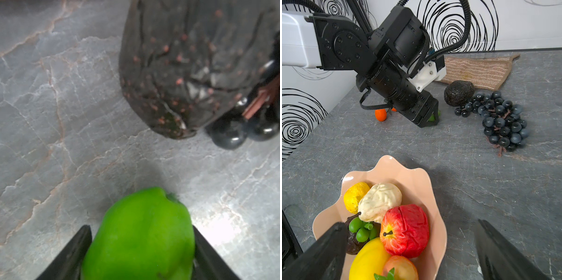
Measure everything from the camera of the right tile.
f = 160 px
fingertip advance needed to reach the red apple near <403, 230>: 0.078 m
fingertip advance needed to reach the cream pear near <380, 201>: 0.128 m
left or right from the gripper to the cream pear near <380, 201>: left
